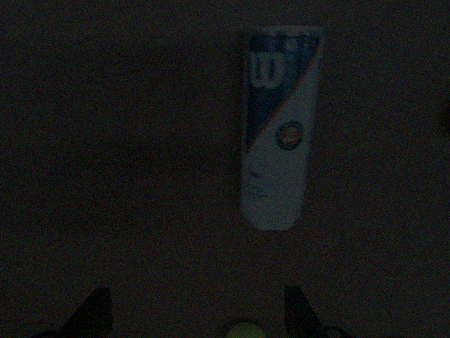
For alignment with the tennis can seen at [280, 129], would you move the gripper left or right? Right for the tennis can seen at [280, 129].
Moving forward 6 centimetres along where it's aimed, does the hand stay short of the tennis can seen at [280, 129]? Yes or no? yes
